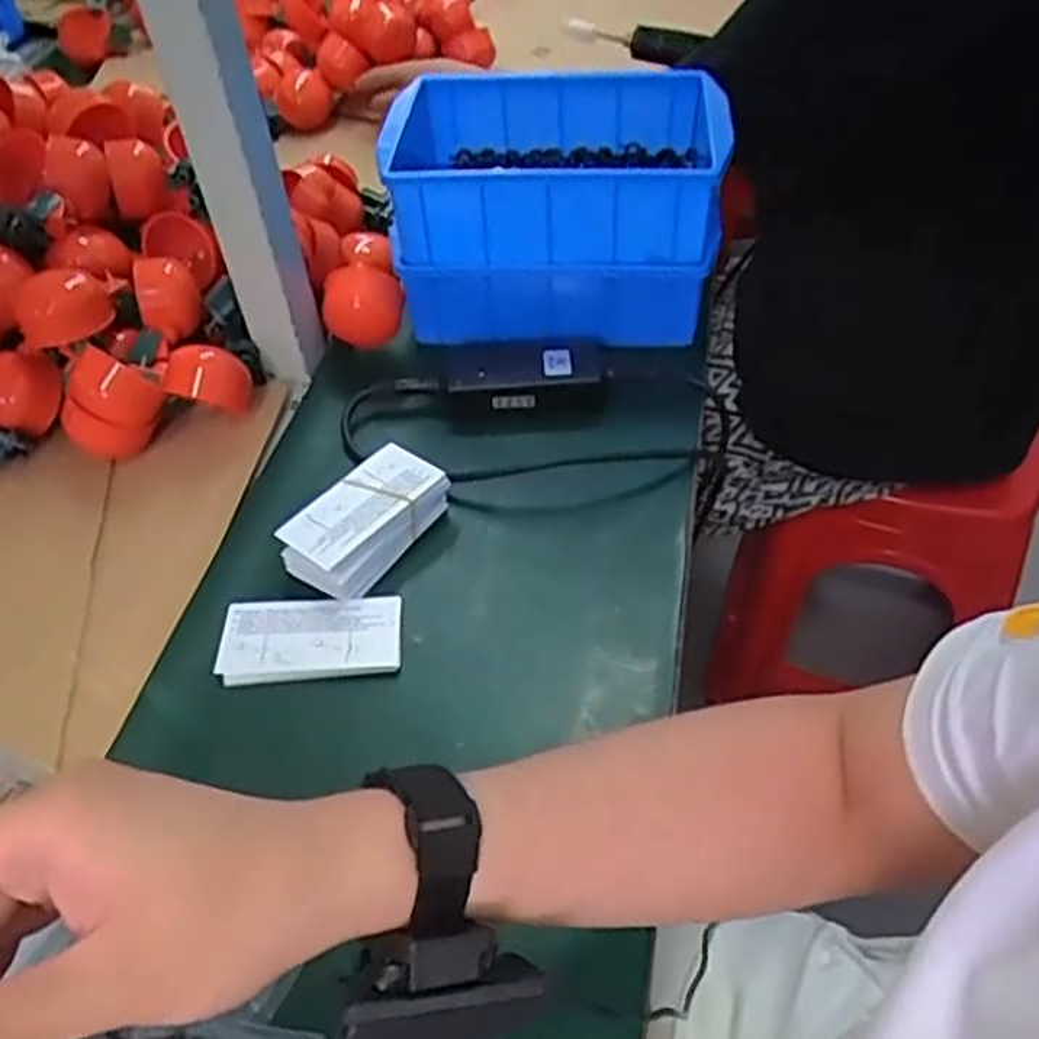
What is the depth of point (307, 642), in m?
0.550
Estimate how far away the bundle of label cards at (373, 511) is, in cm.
59.6
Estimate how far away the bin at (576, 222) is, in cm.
74.9
